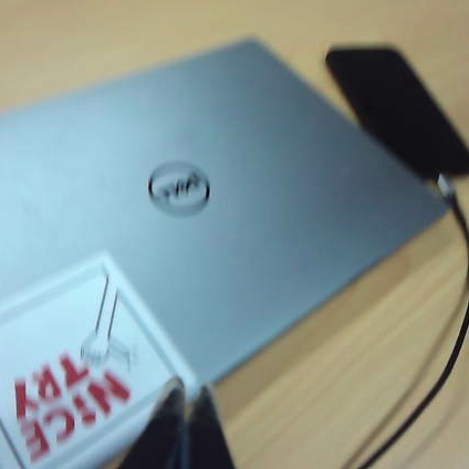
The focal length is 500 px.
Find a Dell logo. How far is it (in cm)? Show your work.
Position in the image: (179, 189)
Opposite edges: (148, 188), (209, 188)
Apparent span = 209 − 148 = 61 px
Physical span ≈ 3.9 cm
Distance from the camera = focal length × physical span ÷ apparent span = 500 × 3.9 ÷ 61 = 32.0 cm
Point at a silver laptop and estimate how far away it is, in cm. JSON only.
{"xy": [233, 195], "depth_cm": 33.1}
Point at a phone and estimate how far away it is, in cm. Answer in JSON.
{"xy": [391, 101], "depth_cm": 44.2}
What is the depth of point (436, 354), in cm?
30.6
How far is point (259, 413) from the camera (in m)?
0.265
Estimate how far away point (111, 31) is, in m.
0.449
